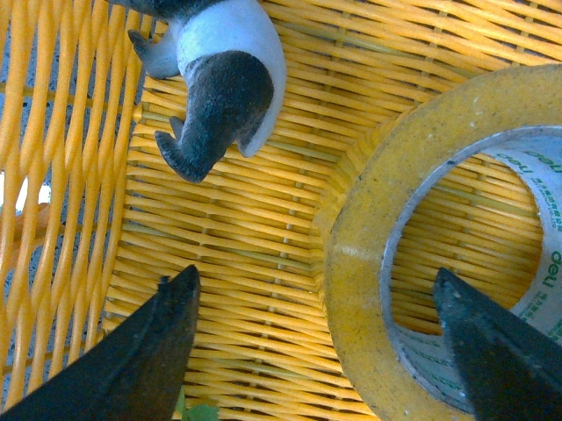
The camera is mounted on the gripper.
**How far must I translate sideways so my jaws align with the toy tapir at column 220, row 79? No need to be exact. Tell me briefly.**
Approximately 1 in to the left.

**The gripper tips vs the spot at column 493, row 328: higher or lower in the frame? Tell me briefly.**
In the frame, the gripper tips appear higher than the spot at column 493, row 328.

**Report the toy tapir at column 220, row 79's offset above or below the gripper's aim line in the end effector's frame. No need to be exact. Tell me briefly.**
2 in up relative to the gripper axis.

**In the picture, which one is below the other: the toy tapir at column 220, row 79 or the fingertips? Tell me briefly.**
The fingertips appear below the toy tapir at column 220, row 79 in the picture.

